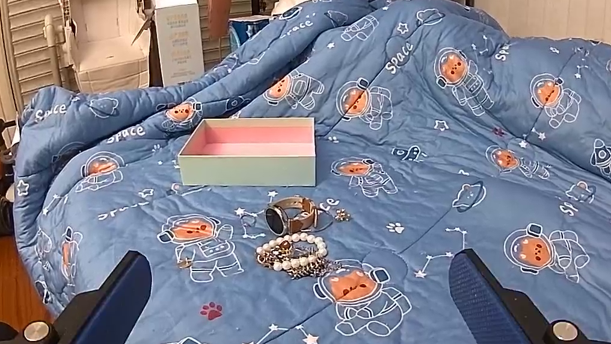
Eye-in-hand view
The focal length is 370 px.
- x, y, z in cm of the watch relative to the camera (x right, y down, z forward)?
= [-2.1, 8.8, 43.0]
